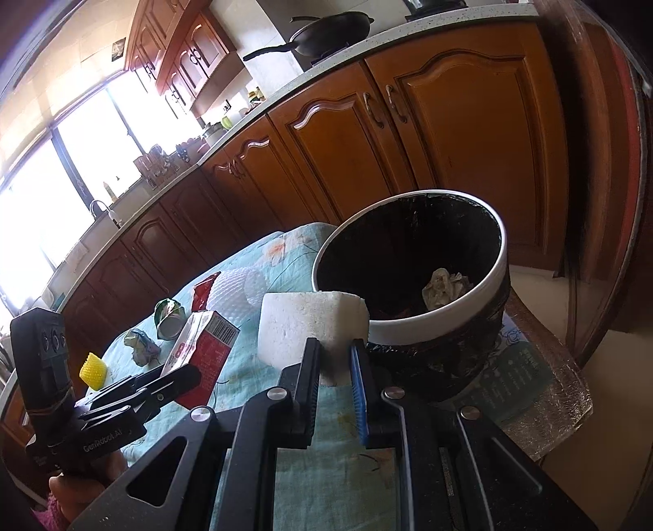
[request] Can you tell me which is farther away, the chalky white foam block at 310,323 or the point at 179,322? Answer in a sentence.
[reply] I'd go with the point at 179,322.
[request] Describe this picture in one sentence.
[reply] A black gripper holds a white block over a cloth-covered table with assorted small items and a black-lined bin, in a kitchen with wooden cabinets.
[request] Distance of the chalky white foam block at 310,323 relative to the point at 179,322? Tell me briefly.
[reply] Roughly 35.5 cm in a straight line.
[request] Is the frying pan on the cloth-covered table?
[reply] No, it's up on the counter.
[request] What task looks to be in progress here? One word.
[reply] Cleanup
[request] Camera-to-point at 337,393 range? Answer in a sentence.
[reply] It's about 18.0 cm away.
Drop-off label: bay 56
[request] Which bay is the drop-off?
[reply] Bay 56
